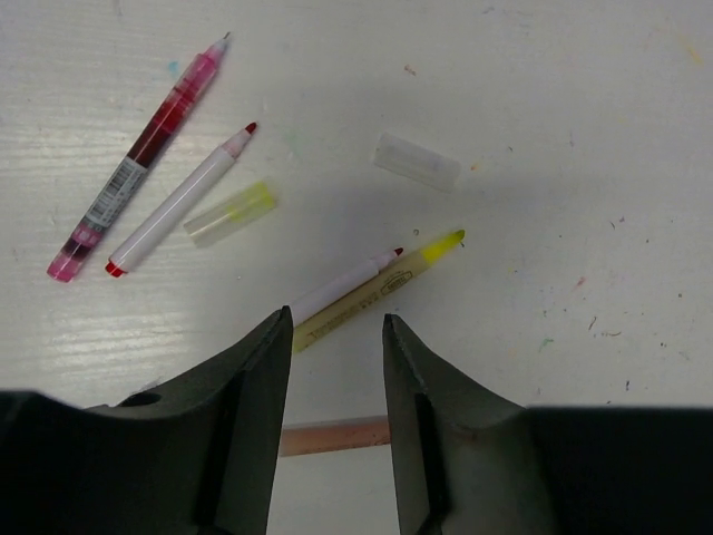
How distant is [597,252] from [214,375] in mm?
228

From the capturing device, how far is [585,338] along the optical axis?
252mm

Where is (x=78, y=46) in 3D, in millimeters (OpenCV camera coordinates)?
(-110, -89, 171)

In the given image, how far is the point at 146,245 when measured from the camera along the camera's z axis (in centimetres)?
18.8

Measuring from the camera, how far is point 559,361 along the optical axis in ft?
0.825

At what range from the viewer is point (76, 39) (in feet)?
0.561

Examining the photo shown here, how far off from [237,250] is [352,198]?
0.058m

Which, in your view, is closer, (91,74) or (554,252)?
(91,74)

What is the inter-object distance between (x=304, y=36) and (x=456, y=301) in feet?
0.479

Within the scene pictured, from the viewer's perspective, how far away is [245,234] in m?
0.198

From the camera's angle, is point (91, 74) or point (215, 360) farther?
point (91, 74)

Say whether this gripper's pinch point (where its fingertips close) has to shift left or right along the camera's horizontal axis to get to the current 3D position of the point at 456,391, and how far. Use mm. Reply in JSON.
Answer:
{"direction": "right", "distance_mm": 25}

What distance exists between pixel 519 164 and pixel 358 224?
90 mm

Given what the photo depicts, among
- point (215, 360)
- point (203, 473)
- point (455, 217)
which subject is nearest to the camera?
point (203, 473)

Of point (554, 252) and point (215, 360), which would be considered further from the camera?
point (554, 252)

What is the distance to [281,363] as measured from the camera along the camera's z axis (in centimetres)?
12.7

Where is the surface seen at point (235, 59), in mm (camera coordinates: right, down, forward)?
(-51, -90, 185)

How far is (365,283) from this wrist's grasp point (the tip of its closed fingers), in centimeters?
6.9

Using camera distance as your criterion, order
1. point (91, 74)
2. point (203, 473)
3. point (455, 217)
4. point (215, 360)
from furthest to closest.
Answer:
point (455, 217) → point (91, 74) → point (215, 360) → point (203, 473)

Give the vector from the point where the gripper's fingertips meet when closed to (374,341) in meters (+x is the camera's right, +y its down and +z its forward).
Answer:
(0.016, 0.019, 0.073)

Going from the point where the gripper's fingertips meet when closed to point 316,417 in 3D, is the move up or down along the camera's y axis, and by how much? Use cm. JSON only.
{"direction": "down", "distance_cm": 5.8}

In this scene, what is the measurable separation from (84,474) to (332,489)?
0.711 ft

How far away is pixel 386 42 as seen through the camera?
198 mm

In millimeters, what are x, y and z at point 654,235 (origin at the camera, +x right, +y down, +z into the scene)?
(174, -20, 250)

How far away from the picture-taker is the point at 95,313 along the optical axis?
190 mm

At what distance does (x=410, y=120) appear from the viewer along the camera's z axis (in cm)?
20.7

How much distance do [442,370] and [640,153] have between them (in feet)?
0.713
